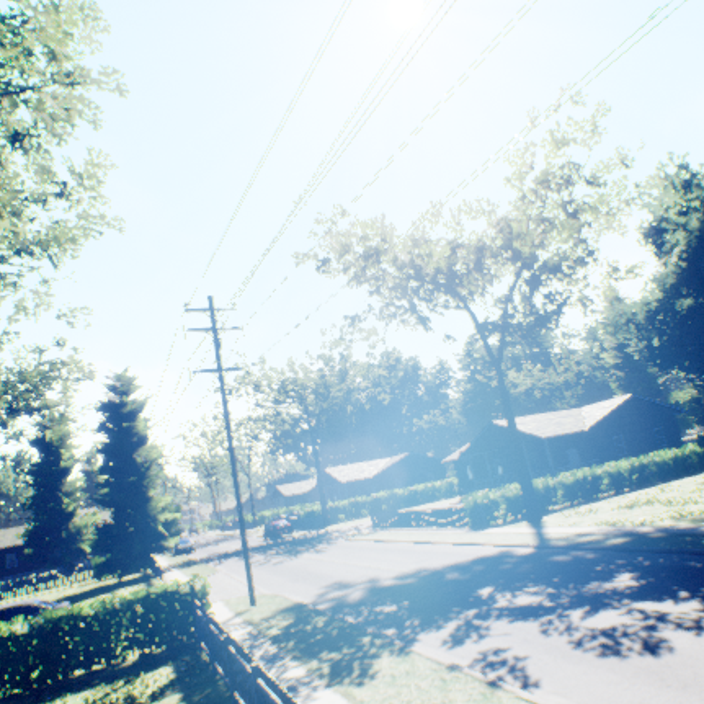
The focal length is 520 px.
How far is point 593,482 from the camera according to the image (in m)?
32.3

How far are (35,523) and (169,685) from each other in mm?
59511

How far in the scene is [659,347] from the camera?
46.9 meters

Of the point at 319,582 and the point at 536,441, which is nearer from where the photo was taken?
the point at 319,582

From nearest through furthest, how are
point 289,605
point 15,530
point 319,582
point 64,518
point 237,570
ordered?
1. point 289,605
2. point 319,582
3. point 237,570
4. point 64,518
5. point 15,530

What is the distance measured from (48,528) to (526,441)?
5423 centimetres

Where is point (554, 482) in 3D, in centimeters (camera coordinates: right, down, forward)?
(1268, 827, 3181)

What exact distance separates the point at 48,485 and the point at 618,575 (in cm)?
6537

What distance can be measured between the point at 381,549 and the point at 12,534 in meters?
58.6

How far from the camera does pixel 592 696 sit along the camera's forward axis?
7.14 m

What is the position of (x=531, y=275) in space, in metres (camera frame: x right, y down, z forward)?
(9.66, -3.99, 27.95)

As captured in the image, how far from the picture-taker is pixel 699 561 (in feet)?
42.8

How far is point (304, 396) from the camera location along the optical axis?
64.0m

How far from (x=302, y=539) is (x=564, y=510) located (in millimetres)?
23417

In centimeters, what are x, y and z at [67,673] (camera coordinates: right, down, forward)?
(-739, 843, 1338)

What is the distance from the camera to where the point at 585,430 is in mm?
39745

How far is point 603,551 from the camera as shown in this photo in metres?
16.5

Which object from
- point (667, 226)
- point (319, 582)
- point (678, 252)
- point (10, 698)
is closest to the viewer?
point (10, 698)

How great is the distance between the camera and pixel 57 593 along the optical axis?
39041 mm

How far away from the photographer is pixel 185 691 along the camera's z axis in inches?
429

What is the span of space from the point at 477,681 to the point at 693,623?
4.26m

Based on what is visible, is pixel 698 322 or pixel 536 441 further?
pixel 536 441

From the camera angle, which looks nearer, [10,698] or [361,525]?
[10,698]
